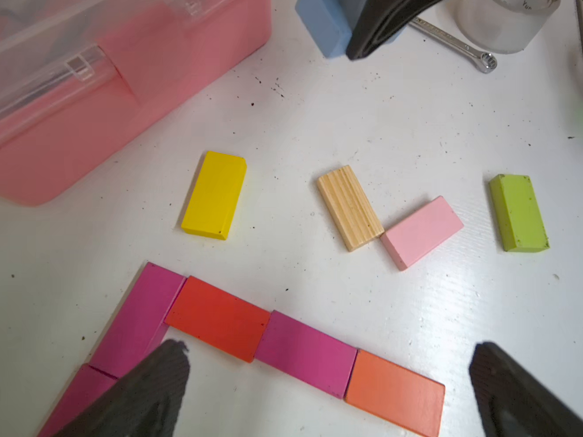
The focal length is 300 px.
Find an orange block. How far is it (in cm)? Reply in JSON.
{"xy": [395, 392], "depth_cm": 18.3}
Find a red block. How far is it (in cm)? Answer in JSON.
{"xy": [218, 319], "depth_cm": 18.8}
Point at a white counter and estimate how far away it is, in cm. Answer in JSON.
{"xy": [390, 117], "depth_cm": 28.0}
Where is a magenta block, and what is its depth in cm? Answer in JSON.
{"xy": [305, 353], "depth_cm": 18.6}
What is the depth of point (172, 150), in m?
0.244
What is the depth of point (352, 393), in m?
0.181
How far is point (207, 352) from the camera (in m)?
0.193
